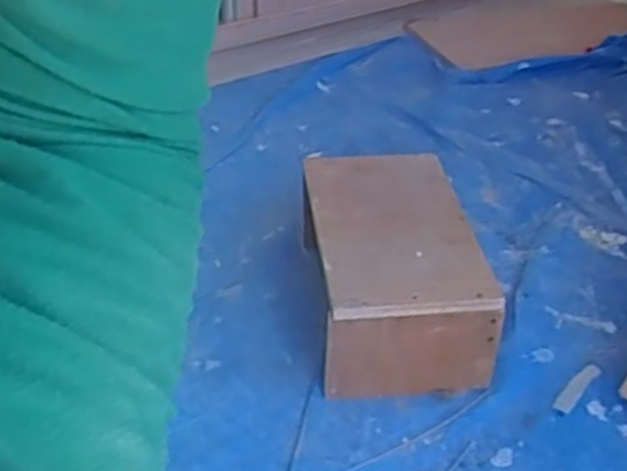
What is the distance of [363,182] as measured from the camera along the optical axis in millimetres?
1317

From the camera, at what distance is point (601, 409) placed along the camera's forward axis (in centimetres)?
115.8

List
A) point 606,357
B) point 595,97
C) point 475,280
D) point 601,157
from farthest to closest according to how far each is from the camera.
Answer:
point 595,97 → point 601,157 → point 606,357 → point 475,280

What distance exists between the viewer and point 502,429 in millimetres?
1125

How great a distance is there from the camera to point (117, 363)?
9.30 inches

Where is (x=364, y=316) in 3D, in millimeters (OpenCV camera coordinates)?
(65, 102, 1052)

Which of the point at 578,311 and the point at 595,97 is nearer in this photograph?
the point at 578,311

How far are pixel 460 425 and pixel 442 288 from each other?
20.4cm

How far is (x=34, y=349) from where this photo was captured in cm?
22.6

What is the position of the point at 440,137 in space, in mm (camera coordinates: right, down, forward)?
(297, -228, 1911)

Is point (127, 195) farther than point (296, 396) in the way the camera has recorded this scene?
No

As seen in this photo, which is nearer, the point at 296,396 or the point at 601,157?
the point at 296,396

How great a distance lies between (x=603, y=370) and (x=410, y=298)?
1.148 feet

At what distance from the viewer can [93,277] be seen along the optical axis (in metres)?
0.246

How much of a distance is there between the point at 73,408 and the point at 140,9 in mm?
118

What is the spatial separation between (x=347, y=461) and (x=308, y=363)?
17.6cm

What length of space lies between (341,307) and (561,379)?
38.1 cm

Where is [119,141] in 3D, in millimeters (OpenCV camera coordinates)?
(-64, -31, 274)

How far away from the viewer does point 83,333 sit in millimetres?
233

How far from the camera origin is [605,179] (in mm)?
1678

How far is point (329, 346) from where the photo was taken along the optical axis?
109.6 cm

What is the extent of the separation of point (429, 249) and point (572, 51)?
137.4cm

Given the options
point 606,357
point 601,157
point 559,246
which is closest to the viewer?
point 606,357
